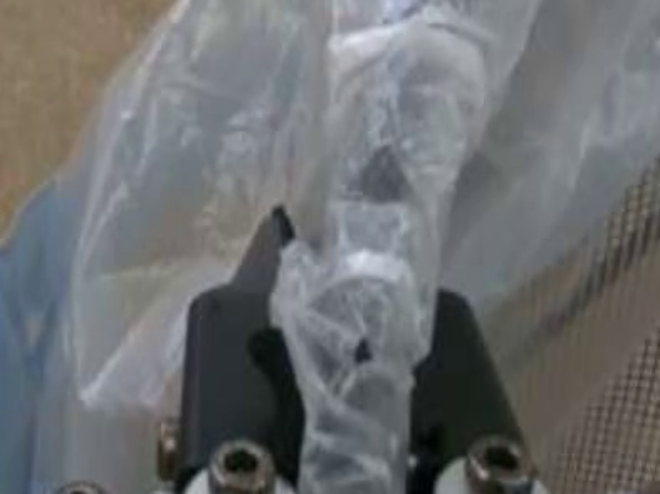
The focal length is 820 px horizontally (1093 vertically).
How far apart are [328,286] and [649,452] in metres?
0.16

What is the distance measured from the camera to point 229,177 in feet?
0.48

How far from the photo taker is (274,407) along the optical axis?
10.5 cm

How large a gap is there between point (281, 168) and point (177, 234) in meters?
0.02

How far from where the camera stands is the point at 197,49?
0.486 ft

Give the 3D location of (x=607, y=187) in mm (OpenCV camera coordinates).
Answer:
(58, -9, 178)

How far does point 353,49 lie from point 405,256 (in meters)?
0.03

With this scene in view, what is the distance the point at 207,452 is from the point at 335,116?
44mm

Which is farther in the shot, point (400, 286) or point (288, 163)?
point (288, 163)

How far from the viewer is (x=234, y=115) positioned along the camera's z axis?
0.478ft

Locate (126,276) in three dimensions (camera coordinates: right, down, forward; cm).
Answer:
(-3.8, 0.4, 14.7)

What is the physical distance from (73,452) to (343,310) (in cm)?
7.1

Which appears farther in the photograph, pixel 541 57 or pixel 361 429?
pixel 541 57

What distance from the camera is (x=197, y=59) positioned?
147 millimetres

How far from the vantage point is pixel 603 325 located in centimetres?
22.2

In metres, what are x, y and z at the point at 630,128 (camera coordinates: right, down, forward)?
(0.061, -0.018, 0.174)

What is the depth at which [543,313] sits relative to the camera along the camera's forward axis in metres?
0.21

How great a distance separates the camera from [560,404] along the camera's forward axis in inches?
9.12

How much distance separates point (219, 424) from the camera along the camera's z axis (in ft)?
0.33
